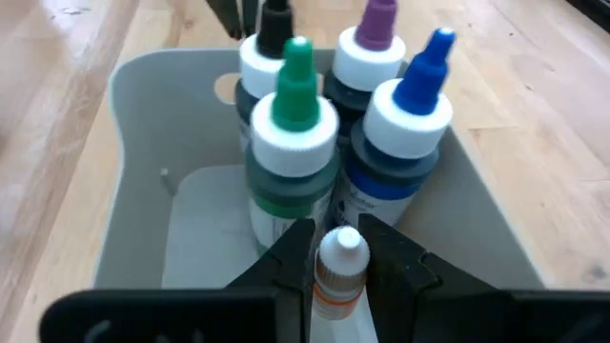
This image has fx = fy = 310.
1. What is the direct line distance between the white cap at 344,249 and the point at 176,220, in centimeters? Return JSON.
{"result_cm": 12.6}
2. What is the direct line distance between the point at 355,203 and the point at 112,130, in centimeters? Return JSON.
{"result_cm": 18.1}
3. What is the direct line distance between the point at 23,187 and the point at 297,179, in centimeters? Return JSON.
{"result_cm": 18.3}
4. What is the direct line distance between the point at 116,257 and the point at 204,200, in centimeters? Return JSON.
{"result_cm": 7.2}
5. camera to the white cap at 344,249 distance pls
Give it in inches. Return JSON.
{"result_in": 3.3}
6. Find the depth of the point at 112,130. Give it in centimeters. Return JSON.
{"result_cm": 21.5}
